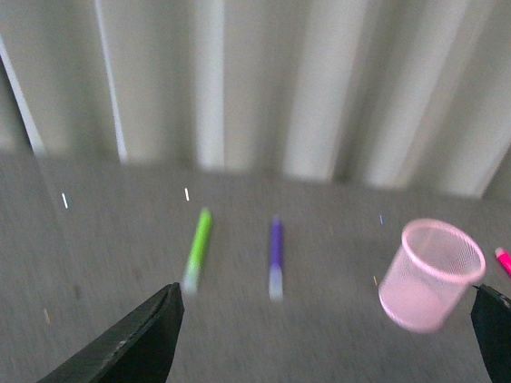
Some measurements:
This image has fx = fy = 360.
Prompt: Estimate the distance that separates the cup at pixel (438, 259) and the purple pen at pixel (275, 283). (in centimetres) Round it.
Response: 20

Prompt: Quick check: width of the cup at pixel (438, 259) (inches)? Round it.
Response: 3

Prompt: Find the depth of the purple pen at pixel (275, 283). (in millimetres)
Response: 445

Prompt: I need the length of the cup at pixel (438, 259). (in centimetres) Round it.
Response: 13

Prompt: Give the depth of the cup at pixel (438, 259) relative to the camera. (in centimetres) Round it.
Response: 44

